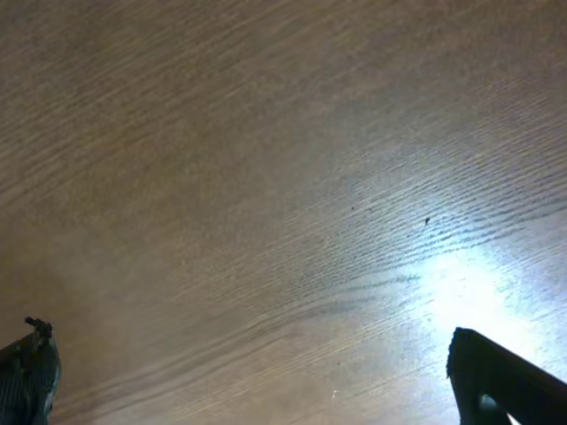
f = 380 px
> please estimate depth for the point at (457,67)
Reply in plain English.
The range from the camera to the point at (457,67) is 0.238m.
> Can you measure the point at (38,275) to the point at (23,348)? Reply in plain English.
The point at (38,275) and the point at (23,348) sit about 0.198m from each other.
> Which one is closer to the lens, the point at (23,348) or the point at (152,141), in this image? Reply in plain English.
Between the point at (23,348) and the point at (152,141), the lens is nearest to the point at (23,348).
